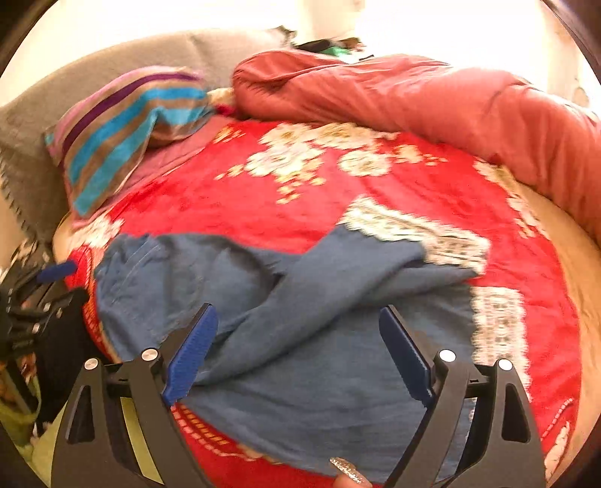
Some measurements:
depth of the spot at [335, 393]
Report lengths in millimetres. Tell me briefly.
Depth: 147 millimeters.

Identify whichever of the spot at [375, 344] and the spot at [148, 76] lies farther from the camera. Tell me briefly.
Probably the spot at [148, 76].

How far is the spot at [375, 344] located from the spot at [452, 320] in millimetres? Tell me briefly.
Just about 83 millimeters.

